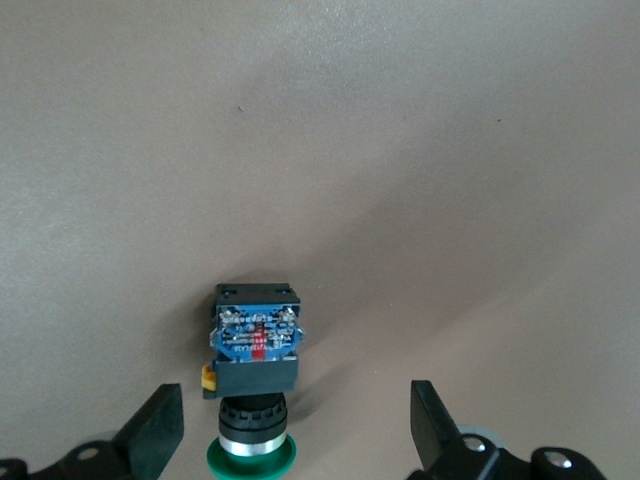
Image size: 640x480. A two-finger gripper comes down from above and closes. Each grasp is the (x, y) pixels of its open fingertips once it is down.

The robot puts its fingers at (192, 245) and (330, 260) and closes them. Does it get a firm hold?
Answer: No

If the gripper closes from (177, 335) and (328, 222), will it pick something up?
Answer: No

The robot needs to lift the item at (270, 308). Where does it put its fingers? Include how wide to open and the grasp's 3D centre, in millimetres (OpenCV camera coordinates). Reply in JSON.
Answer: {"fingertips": [[182, 330], [320, 332]], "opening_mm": 60, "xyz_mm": [-30, 38, 171]}

